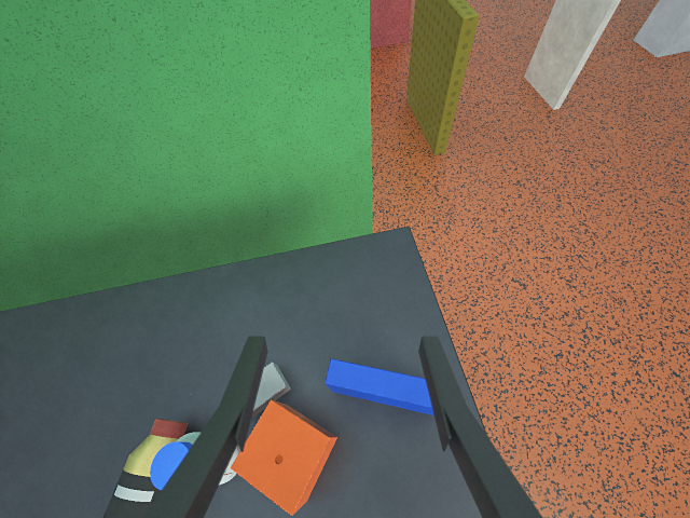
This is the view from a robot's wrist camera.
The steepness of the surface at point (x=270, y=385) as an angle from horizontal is 0°.
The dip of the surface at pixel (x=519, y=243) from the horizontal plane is 0°.
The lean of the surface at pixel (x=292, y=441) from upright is 90°.
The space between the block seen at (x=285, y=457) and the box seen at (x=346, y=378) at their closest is 3.4cm.
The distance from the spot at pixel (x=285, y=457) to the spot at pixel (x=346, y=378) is 7.9cm.
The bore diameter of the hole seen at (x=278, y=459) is 0.7cm.
